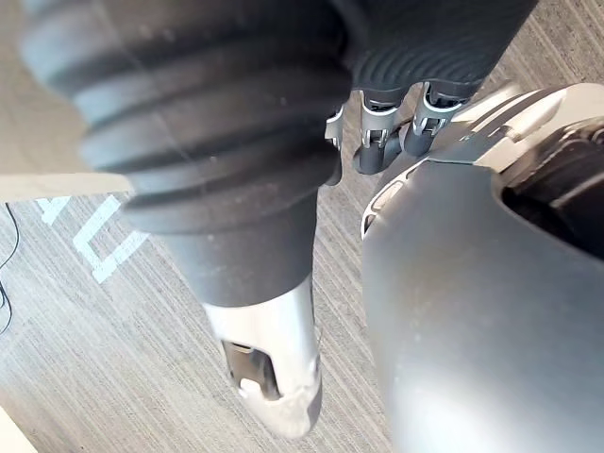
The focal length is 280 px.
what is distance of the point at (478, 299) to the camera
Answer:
Somewhere near 8.5 cm.
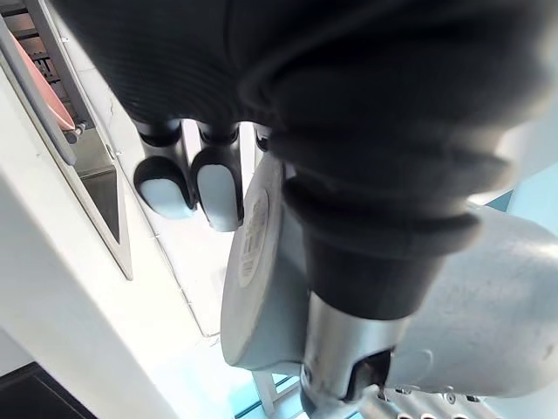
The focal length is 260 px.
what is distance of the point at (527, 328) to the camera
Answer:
Somewhere near 10.2 cm.
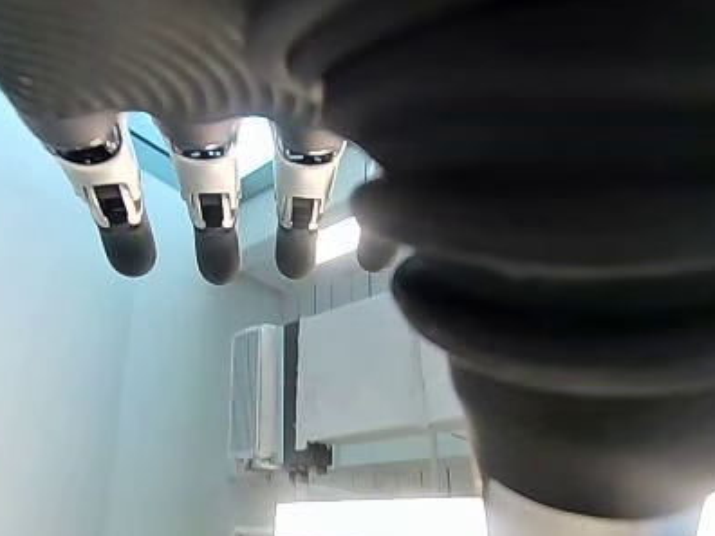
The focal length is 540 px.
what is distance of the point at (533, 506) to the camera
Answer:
Somewhere near 8.4 cm.
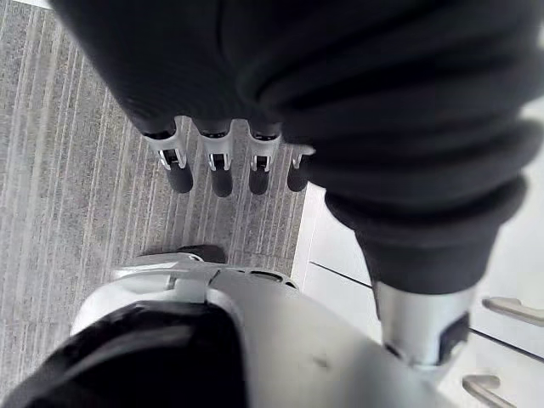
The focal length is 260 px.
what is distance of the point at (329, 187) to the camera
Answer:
Somewhere near 7.2 cm.
